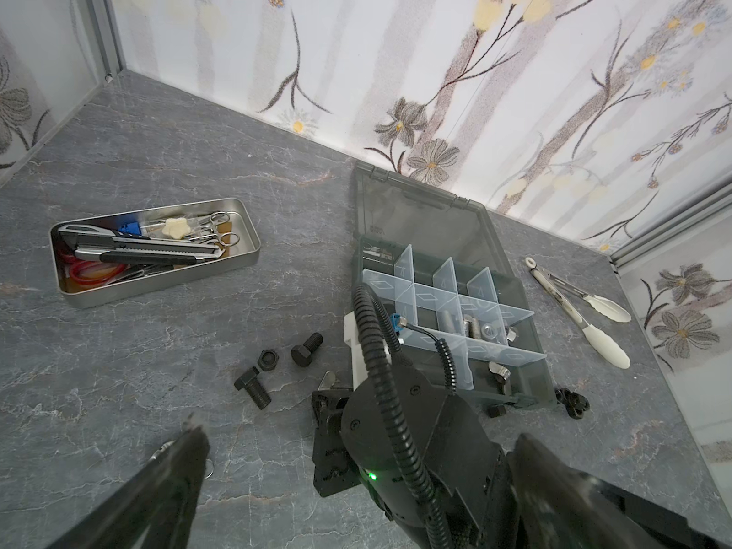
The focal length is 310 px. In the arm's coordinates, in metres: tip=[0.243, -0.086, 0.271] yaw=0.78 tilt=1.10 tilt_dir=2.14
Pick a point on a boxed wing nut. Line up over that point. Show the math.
Boxed wing nut: at (498, 371)
Going straight down, the gripper lands at: (253, 478)
Error right in the image ≈ 0.327 m
Error up in the image ≈ 0.124 m
Image right, in the arm's axes = (cos(yaw), sin(yaw)) = (cos(0.78), sin(0.78)) = (0.711, 0.703)
Image up, in the arm's axes = (-sin(yaw), cos(yaw)) = (-0.703, 0.711)
Move = error right × image right + error up × image up = 0.327 × (0.711, 0.703) + 0.124 × (-0.703, 0.711) = (0.145, 0.318) m
Goal = tip + move = (0.243, -0.086) + (0.145, 0.318) = (0.388, 0.232) m
Distance to move = √(0.145² + 0.318²) = 0.349 m
Lined up before the move (within 0.02 m)? 0.349 ≥ 0.02, so no
